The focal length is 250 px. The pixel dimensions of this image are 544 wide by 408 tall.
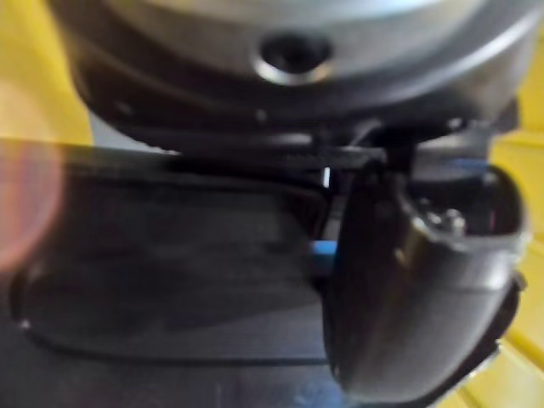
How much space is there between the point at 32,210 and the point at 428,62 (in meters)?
0.10

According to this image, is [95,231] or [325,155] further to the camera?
[95,231]

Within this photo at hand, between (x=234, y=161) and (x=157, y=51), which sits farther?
(x=234, y=161)

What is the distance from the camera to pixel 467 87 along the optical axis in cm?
4.1

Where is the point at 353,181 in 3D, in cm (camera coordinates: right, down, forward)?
(1.7, -0.9, 6.2)

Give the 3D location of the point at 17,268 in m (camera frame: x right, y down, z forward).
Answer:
(-0.084, 0.016, 0.077)

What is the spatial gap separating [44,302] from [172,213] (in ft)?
0.18

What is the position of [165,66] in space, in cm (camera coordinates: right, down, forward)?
(-2.1, -2.7, 4.5)

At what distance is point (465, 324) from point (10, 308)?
12.6cm

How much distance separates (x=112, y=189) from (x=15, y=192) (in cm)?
2.1

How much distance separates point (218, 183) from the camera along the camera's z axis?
0.267ft

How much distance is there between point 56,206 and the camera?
6.9 centimetres

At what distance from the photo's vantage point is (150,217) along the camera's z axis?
8.1cm

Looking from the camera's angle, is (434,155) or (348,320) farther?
(348,320)

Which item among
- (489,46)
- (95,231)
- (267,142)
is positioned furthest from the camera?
(95,231)

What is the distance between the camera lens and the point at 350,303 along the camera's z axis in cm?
6.0

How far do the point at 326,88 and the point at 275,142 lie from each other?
1.6cm

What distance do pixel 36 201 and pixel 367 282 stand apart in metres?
0.08

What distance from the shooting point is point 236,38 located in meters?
0.04

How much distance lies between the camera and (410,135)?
4.6 centimetres

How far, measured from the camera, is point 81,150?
6.6 cm

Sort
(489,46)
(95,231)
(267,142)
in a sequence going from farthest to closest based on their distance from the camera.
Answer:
(95,231)
(267,142)
(489,46)

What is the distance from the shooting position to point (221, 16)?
0.04 metres
